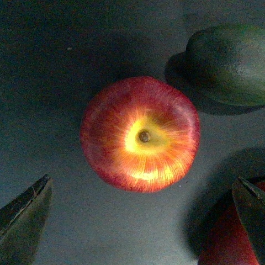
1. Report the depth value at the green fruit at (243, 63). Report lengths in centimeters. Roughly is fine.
15 centimeters
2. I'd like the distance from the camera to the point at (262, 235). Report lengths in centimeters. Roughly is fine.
8 centimeters
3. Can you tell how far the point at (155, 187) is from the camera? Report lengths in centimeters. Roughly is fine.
13 centimeters
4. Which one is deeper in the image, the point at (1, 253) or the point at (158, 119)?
the point at (158, 119)
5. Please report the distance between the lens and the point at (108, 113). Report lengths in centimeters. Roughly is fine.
13 centimeters
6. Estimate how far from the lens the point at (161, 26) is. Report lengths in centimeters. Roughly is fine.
20 centimeters
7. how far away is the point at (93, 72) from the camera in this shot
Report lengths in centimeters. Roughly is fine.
20 centimeters
